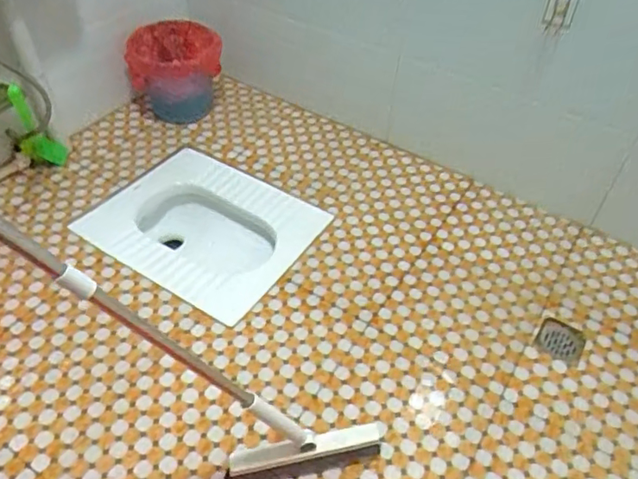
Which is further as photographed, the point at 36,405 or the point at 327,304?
the point at 327,304

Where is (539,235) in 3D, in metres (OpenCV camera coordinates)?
(0.550, -0.010, 1.384)

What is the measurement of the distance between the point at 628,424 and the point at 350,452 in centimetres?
53.4

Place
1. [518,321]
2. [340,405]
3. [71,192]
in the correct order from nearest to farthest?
1. [340,405]
2. [518,321]
3. [71,192]

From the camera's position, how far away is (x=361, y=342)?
3.786ft

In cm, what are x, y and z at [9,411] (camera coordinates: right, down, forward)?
(-56.6, 31.3, 100.7)

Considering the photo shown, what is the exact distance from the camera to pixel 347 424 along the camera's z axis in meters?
1.016

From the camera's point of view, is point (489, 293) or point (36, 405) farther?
point (489, 293)

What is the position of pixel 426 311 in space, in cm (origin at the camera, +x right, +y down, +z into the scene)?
(23.9, 15.9, 122.3)

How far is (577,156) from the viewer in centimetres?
147.1

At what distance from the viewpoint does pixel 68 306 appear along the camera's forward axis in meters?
1.170

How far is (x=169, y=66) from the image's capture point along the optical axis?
5.156 feet

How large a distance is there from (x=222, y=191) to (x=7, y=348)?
625 mm

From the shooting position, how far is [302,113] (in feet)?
5.680

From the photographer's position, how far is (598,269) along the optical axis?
131.3 cm

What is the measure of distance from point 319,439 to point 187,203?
0.801m

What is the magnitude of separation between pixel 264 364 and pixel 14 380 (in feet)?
1.552

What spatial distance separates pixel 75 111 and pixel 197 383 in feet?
2.572

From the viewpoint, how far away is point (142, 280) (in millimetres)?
1217

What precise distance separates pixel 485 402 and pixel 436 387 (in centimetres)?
9.6

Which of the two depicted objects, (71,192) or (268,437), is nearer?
(268,437)

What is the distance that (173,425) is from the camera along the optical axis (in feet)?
3.302

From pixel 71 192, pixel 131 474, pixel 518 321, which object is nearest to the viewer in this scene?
pixel 131 474
